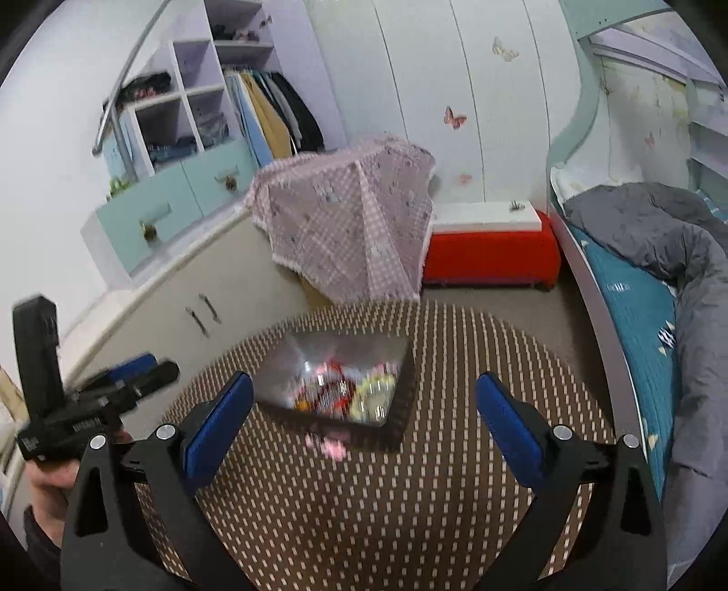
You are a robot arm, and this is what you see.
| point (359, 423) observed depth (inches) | 7.8 |
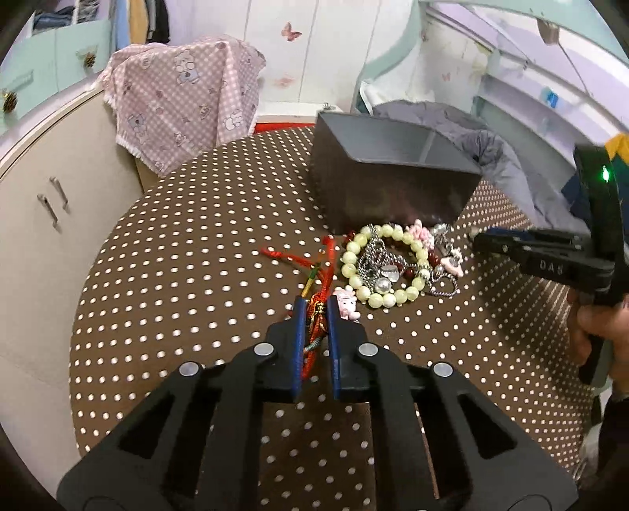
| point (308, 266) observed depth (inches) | 6.5 |
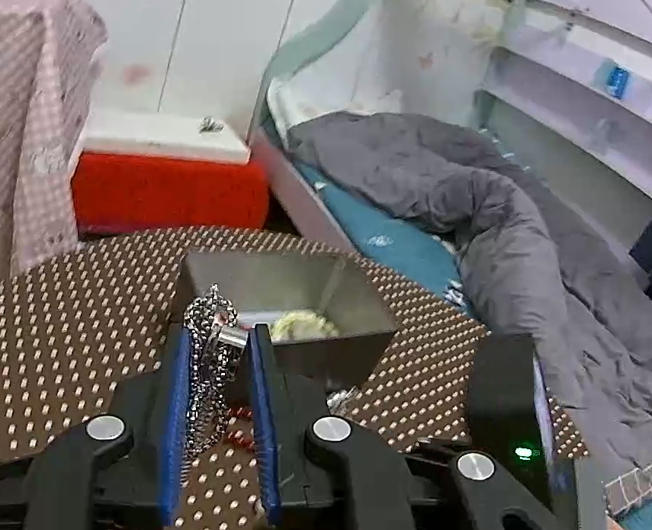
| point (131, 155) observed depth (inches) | 52.2 |
